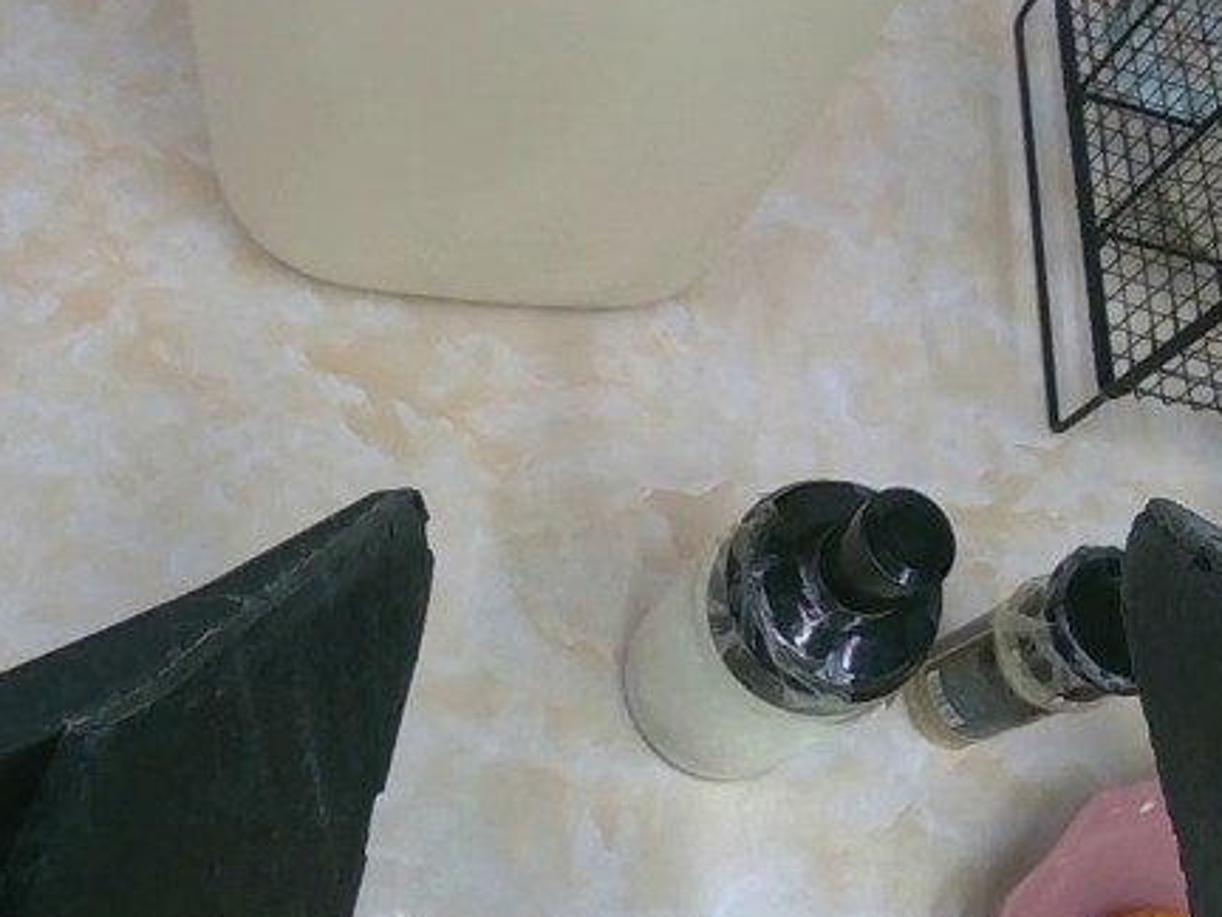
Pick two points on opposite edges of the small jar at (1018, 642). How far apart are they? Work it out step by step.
Physical size ≈ 3.6 cm
Endpoints: (1006, 602), (1041, 718)
Size in the image = sqrt((1041 - 1006)^2 + (718 - 602)^2) = 121 px
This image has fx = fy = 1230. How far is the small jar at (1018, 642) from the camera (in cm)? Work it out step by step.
Distance from the camera = focal length * physical size / size in the image = 1230 * 3.6 / 121 = 36.6 cm
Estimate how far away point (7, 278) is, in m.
0.381
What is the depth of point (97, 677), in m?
0.089
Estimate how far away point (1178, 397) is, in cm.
51.6
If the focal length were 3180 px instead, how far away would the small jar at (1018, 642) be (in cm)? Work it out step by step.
Distance from the camera = focal length * physical size / size in the image = 3180 * 3.6 / 121 = 94.6 cm
